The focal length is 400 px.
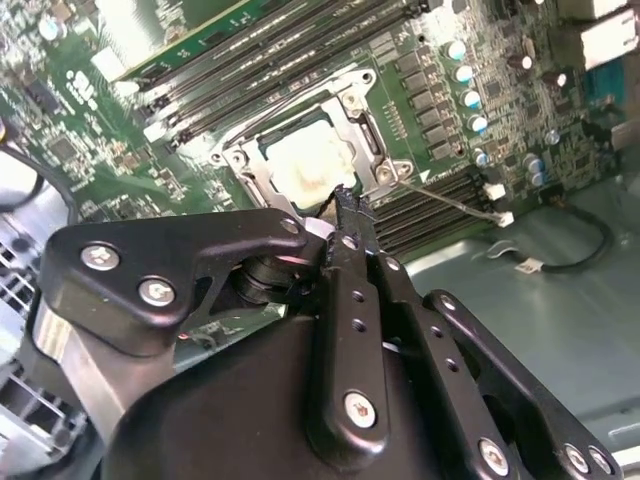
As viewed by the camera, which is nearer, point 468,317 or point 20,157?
point 468,317

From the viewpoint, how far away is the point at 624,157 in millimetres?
222

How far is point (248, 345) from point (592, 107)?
233 millimetres

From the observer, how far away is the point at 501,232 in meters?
0.246

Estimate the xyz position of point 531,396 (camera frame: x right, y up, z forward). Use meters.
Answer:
(0.049, -0.036, 0.090)

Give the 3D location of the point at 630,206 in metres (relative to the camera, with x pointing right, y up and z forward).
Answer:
(0.152, 0.015, 0.191)

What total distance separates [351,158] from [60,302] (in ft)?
0.578

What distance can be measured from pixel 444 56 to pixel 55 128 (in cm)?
21.2

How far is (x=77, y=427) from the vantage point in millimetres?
252

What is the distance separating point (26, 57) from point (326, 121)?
6.12 inches

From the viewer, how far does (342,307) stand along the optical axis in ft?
0.278

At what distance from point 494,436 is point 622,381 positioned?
120 mm

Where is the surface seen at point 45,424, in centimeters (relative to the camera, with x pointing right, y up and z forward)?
(-16.3, -11.1, 23.4)

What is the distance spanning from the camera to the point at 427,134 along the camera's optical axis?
21.5cm

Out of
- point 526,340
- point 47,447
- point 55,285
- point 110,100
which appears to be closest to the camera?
point 55,285

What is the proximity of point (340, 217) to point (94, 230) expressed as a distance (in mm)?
85

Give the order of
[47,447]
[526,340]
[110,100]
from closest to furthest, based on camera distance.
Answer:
[526,340] → [110,100] → [47,447]

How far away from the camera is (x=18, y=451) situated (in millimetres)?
230

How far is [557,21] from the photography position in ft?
0.635

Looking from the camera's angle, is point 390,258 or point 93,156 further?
point 93,156

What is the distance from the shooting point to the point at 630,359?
0.155 meters

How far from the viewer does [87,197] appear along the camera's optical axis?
0.238 m

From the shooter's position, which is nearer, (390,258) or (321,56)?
(390,258)
